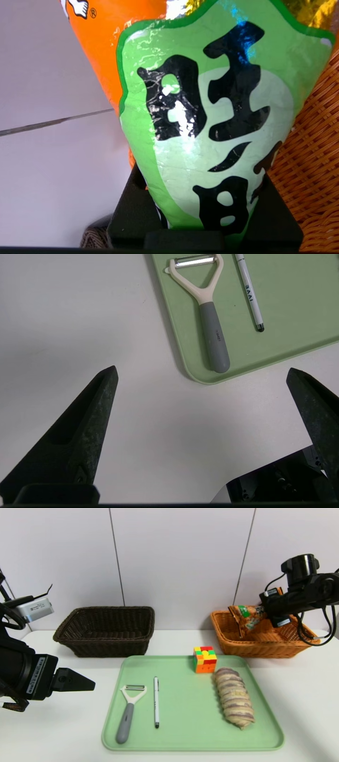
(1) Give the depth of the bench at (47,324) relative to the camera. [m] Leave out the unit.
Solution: 0.256
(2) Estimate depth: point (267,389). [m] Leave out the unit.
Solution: 0.306
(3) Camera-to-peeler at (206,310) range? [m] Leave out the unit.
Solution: 0.265
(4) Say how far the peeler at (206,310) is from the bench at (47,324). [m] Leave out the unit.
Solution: 0.177
